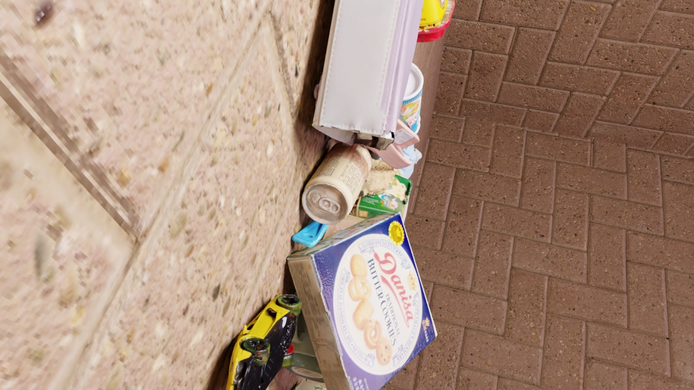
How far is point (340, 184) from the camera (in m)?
0.565
